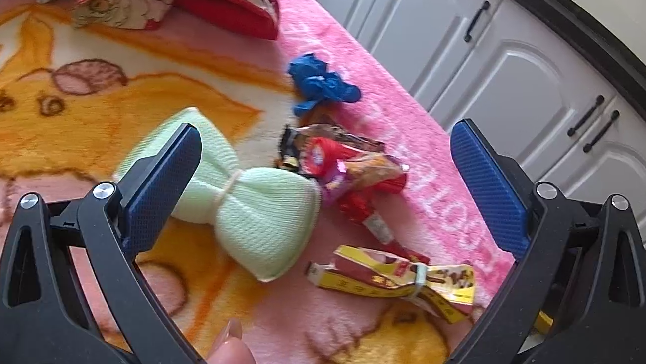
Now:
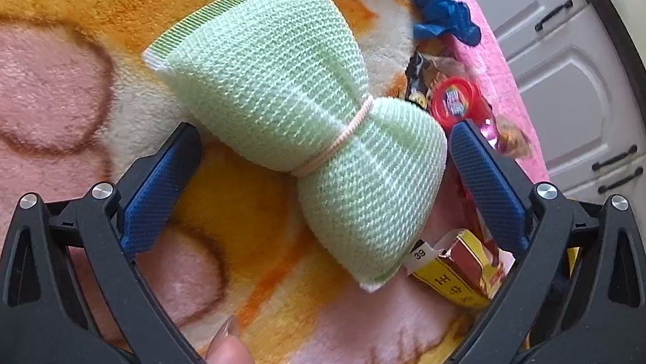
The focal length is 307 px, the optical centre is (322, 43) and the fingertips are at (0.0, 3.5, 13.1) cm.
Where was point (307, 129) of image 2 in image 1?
[200, 196]
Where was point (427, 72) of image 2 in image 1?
[298, 140]
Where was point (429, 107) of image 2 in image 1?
[300, 164]
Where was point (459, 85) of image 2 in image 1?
[319, 143]
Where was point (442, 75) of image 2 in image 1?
[310, 139]
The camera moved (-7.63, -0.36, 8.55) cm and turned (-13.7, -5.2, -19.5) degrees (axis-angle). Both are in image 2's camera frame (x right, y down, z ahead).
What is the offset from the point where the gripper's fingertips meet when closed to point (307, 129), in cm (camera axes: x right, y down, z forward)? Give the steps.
In image 1: (200, 196)
Lens distortion: too large to triangulate
Depth by eye ~ 10.1 cm
Right of the camera = (x - centre x) * depth / focal length = (307 - 322) * 10.1 / 307 = -0.5 cm
Down from the camera = (y - centre y) * depth / focal length = (129 - 43) * 10.1 / 307 = 2.8 cm
From the fingertips = (right, down, depth) - fingertips = (-0.5, 2.8, 10.1) - (0.0, 3.5, 13.1) = (-0.5, -0.7, -3.0) cm
Would closing now pinch that exact spot? maybe
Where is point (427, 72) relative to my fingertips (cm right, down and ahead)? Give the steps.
In image 1: (298, 140)
Lens distortion: small
Corrected for the turn = (298, 140) rotated by (13.7, 5.2, 19.5) degrees = (308, 56)
Shift in x = 308 - 427 = -119 px
Pixels from centre = 308 - 322 = -14 px
Depth = (focal length * move right - pixels from centre * move ahead) / shift = (307 * (-7.63) - (-14) * 8.55) / (-119) = (-2342.41 - (-119.7)) / (-119) = -2222.71 / (-119) = 18.7 cm
Right of the camera ~ 6.7 cm
Down from the camera ~ 1.8 cm
From the fingertips = (right, down, depth) - fingertips = (6.7, 1.8, 18.7) - (0.0, 3.5, 13.1) = (6.7, -1.7, 5.6) cm
Would closing now pinch that exact spot? no
